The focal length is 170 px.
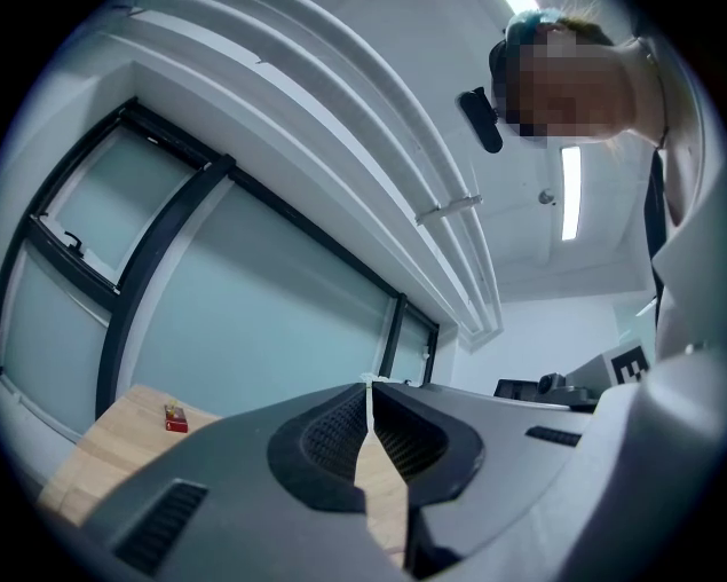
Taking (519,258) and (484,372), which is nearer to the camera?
(484,372)

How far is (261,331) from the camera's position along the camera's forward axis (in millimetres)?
793

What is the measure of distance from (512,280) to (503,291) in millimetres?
276

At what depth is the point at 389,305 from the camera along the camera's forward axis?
5.023ft

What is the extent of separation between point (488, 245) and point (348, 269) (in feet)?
7.994

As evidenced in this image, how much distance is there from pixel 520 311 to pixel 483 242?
2.139m

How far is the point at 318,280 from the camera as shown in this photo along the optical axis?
1.065m

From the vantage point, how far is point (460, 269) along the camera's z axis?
4.331 feet

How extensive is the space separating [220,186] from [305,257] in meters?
0.626

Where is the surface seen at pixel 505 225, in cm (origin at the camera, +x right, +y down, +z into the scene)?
(198.7, -93.3, 192.8)

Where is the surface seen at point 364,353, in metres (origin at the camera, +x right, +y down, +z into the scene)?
(0.008, 0.476, 1.264)

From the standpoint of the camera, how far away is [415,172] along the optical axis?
751 millimetres

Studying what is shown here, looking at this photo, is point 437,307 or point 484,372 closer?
point 437,307

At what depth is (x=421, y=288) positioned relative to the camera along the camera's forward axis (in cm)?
138.2

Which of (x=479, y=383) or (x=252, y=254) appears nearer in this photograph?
(x=252, y=254)

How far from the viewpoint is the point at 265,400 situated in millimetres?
742

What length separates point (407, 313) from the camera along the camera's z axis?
1.676 metres
